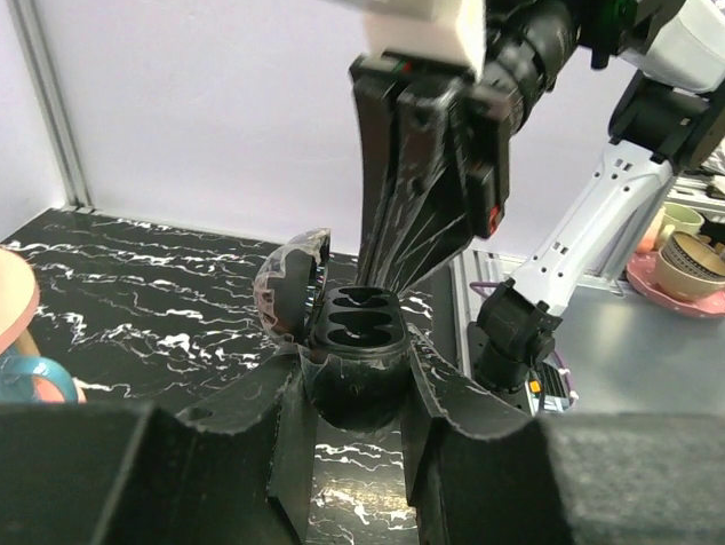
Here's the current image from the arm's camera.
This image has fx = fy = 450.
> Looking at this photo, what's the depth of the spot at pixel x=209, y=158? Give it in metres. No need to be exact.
roughly 0.80 metres
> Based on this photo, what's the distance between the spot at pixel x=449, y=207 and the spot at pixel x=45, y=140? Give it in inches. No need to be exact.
roughly 33 inches
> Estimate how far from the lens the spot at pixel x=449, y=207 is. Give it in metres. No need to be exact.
roughly 0.23 metres
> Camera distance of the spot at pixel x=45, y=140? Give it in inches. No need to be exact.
roughly 30 inches
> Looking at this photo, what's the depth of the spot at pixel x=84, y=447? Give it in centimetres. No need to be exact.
roughly 3 centimetres
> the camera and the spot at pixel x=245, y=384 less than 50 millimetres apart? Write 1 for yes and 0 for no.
0
